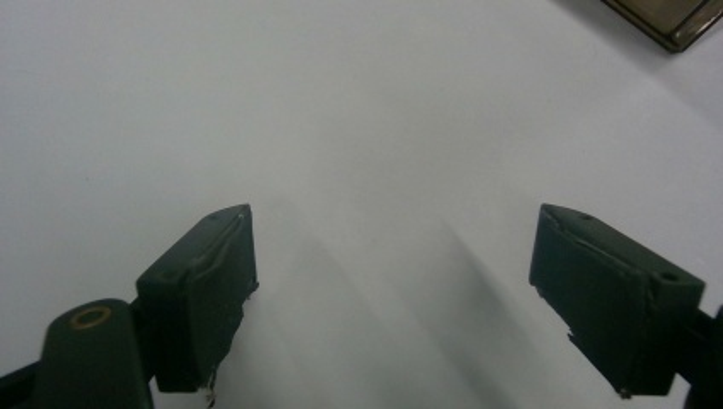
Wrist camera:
### What's the depth to the point at (109, 157)?
roughly 12.6 centimetres

### Not the pixel distance, the real one: how far is the point at (109, 157) from the point at (277, 172)?
roughly 5.7 centimetres

### Along the viewing direction, how far away is the point at (277, 172)?
roughly 13.0 centimetres

### how far away is the point at (92, 103) from the camera in this shot
roughly 13.4 centimetres

### distance from camera to the point at (236, 63)?
roughly 14.7 centimetres

### Estimate how far the point at (326, 155) lies from the point at (236, 63) in the physical scene.
roughly 5.5 centimetres

### what is distance of the point at (638, 213) to the camera
roughly 14.0 centimetres

